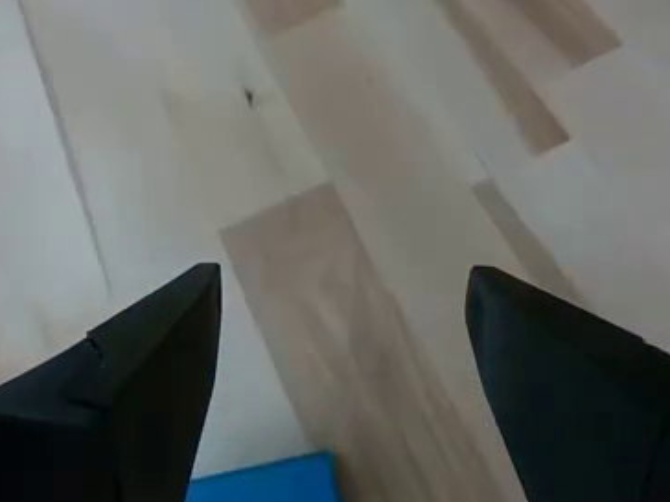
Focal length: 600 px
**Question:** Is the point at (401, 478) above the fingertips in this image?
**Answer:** no

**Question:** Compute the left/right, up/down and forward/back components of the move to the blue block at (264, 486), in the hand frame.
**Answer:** 1.9 centimeters left, 8.1 centimeters down and 3.3 centimeters forward

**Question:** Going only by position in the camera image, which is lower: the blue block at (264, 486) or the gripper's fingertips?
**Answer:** the blue block at (264, 486)

